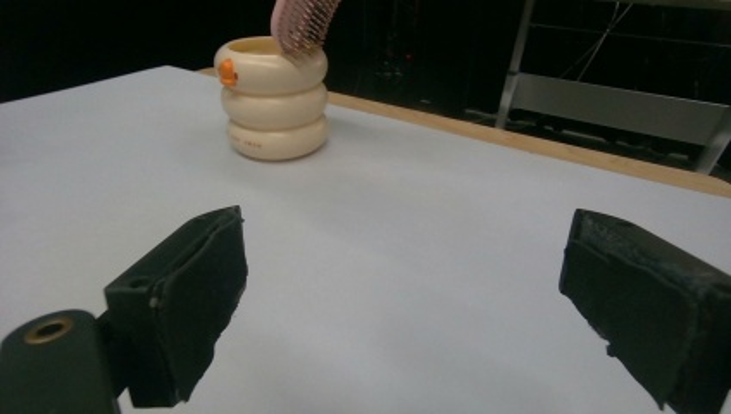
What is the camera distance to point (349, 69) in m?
1.540

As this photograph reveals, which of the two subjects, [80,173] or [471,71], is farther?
[471,71]

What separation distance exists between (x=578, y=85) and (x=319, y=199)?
1583 mm

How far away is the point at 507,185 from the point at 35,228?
378 mm

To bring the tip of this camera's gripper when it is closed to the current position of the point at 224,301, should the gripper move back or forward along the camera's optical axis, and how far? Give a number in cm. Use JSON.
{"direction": "back", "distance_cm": 3.1}

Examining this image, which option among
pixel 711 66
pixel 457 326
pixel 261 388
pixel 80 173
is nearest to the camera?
pixel 261 388

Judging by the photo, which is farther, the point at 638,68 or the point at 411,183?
the point at 638,68

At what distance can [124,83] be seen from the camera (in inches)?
21.86

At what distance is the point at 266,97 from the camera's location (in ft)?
1.076

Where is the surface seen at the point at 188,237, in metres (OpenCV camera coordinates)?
(-0.036, 0.006, 0.076)

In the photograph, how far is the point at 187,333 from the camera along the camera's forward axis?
6.7 cm

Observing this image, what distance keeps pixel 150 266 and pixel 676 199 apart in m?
0.409

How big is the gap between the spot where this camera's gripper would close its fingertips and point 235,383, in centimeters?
12.6

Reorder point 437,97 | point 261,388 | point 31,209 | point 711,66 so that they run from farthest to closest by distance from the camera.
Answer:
point 437,97 > point 711,66 > point 31,209 > point 261,388

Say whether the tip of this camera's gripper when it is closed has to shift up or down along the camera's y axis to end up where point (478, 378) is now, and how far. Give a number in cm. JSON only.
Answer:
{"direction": "down", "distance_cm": 7.9}

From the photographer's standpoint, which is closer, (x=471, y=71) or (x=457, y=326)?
(x=457, y=326)

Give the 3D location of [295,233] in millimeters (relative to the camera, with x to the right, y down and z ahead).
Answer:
(-51, 20, 276)

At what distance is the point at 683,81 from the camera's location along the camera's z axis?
55.53 inches

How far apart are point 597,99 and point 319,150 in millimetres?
1540

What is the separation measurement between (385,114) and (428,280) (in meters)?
0.340

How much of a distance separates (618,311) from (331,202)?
0.249 metres

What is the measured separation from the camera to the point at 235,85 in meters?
0.322

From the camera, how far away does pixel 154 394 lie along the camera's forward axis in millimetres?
65

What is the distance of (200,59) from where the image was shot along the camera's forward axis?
1338mm

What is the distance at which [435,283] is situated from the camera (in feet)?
0.783

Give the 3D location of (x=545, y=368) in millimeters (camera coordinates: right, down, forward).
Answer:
(93, 83, 191)

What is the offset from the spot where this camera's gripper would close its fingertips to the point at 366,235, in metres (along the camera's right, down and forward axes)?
(-0.008, 0.015, 0.164)
